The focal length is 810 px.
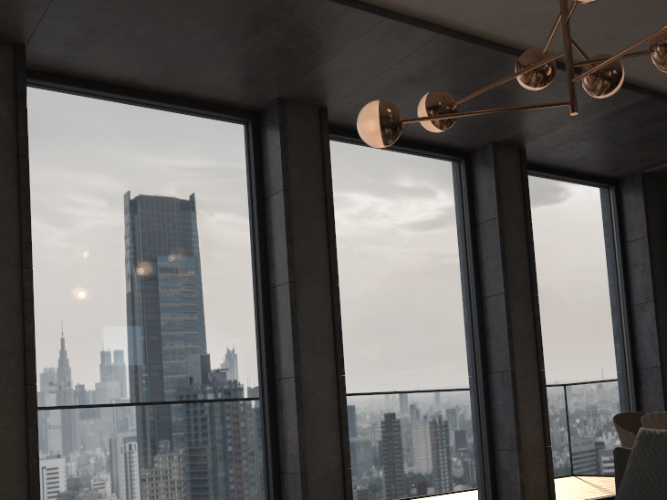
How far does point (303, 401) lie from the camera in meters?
5.02

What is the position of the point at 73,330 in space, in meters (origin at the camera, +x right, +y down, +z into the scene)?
(-1.47, 0.46, 4.62)

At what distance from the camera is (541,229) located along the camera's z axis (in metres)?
6.99

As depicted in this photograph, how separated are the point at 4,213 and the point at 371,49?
2199mm

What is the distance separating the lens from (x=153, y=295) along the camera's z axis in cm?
493

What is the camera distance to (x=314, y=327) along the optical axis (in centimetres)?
519

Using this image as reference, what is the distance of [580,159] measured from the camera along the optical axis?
6.98m

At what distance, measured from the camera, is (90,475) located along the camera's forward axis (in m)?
4.48

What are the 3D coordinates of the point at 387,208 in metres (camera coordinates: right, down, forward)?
(0.40, -0.30, 6.08)

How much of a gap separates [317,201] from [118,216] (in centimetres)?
128

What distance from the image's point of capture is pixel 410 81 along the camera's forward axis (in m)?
5.24

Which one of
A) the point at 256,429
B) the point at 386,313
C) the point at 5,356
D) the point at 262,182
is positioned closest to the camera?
the point at 5,356

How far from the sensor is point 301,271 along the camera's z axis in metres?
5.22

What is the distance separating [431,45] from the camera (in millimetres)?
4767

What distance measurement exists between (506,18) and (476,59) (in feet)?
1.33

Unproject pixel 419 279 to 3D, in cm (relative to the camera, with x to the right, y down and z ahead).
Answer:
(65, 23, 611)

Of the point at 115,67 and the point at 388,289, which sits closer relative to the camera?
the point at 115,67

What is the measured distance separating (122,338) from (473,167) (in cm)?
320

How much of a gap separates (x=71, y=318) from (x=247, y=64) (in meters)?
1.78

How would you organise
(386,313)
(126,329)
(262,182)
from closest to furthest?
(126,329) < (262,182) < (386,313)

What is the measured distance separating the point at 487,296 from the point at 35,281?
132 inches

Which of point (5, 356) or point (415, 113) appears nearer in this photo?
point (5, 356)

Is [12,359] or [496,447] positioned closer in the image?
[12,359]
